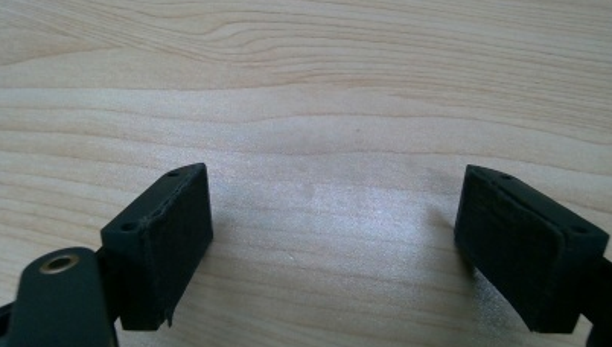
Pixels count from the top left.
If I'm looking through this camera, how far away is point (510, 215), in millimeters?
approximately 70 millimeters

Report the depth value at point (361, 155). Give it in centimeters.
approximately 11.5 centimeters

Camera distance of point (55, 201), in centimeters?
approximately 10.7 centimeters

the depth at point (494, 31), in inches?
approximately 5.7 inches

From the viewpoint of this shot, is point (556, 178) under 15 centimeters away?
yes

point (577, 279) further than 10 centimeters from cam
no

